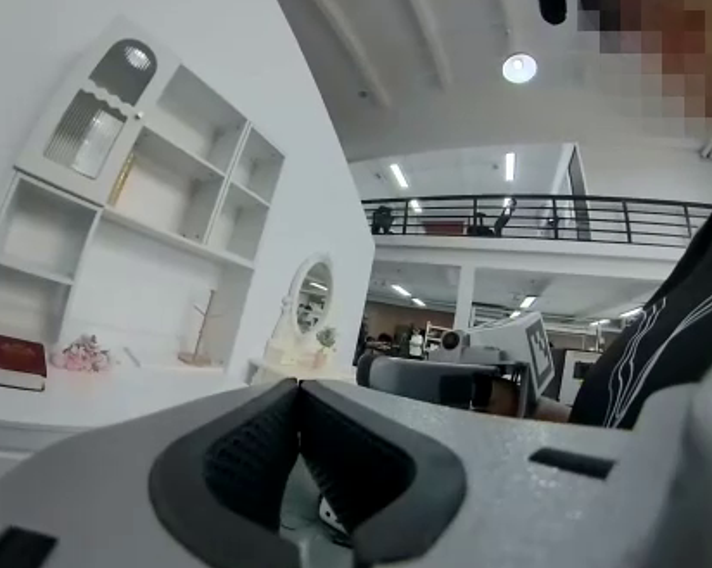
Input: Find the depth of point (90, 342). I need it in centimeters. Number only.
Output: 52.3
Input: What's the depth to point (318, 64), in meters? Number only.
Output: 3.839
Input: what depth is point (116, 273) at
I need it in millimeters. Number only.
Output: 761
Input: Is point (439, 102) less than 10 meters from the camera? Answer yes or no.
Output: yes
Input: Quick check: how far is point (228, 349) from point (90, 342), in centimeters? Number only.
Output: 61.9
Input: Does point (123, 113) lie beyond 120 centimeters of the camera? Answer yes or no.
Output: no
